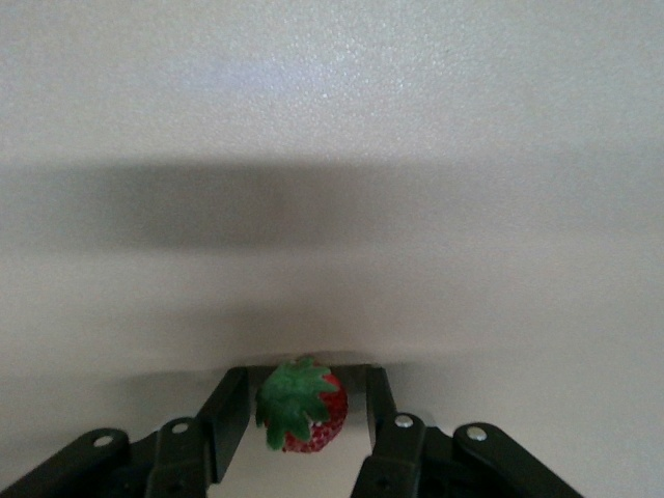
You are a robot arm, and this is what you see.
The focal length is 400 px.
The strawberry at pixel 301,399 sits 13.7 centimeters from the camera.
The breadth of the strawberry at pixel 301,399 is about 3.2 centimeters.
